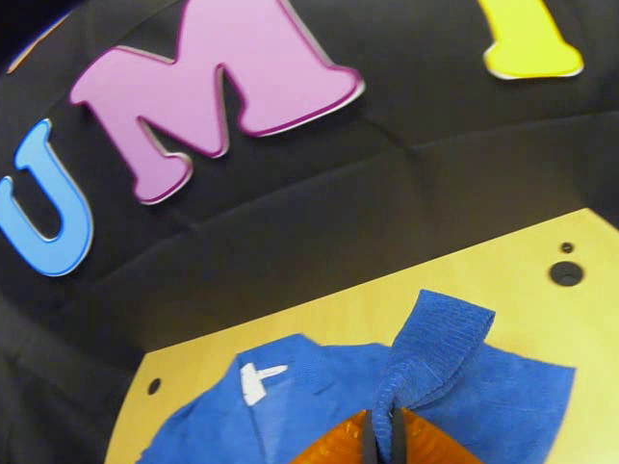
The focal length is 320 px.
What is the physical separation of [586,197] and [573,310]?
0.29 metres

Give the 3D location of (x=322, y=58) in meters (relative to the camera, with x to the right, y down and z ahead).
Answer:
(0.002, -0.236, 0.313)

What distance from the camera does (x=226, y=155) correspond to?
1.286 feet

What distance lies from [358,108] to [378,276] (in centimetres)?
32.2

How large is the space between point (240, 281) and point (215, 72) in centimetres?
38.5

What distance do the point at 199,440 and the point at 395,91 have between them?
24.89 inches

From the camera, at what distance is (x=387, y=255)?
0.49m

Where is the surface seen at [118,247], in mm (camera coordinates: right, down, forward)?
(-352, 13, 487)

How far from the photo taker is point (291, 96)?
343mm

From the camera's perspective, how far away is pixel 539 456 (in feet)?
0.46

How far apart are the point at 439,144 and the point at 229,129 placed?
0.27 meters

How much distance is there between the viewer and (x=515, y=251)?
0.41 metres

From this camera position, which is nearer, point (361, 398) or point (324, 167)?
point (361, 398)

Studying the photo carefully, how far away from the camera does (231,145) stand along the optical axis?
0.38m

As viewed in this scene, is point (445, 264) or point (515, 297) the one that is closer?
point (515, 297)

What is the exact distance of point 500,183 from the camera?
1.309 feet

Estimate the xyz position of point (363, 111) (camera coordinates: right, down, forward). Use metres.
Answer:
(0.057, -0.172, 0.352)

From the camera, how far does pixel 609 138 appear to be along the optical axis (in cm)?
31.2

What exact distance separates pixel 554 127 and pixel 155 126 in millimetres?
560

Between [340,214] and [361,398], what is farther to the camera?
[340,214]

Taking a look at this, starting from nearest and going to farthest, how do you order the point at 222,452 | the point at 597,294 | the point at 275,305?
1. the point at 597,294
2. the point at 222,452
3. the point at 275,305

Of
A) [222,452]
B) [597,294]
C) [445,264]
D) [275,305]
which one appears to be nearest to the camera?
[597,294]

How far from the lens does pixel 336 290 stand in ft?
1.79
